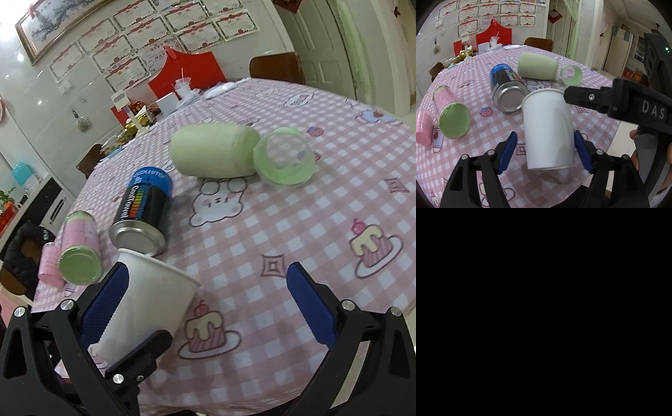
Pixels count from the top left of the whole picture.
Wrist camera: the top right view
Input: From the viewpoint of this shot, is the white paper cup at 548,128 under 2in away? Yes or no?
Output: No.
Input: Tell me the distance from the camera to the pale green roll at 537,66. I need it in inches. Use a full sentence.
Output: The picture puts the pale green roll at 537,66 at a depth of 9.4in.
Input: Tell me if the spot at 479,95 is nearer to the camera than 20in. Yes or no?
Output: Yes.
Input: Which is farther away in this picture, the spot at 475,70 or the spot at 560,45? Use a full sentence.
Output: Seen from the camera, of the spot at 475,70 and the spot at 560,45 the further one is the spot at 560,45.
